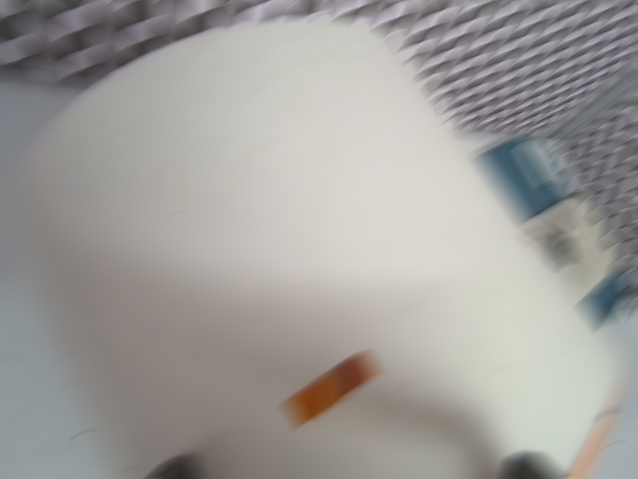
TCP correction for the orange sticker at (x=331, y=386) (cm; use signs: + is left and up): -0.2, 1.4
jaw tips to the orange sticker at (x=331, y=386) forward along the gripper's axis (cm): 1.0
